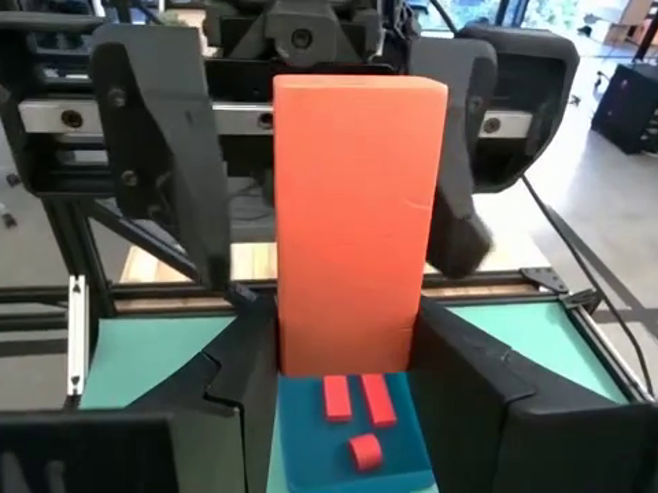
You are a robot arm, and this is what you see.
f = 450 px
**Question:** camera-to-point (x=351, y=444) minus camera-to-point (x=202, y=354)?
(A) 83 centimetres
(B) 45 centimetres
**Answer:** B

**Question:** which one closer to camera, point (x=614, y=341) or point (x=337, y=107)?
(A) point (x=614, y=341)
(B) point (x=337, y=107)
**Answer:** B

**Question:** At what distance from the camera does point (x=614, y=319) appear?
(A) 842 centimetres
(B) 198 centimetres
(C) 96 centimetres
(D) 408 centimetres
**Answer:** B

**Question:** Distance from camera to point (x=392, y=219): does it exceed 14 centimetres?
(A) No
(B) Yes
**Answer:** A

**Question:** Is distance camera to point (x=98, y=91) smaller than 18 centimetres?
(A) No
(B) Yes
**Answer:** B

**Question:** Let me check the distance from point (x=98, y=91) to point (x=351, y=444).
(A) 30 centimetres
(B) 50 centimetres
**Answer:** B

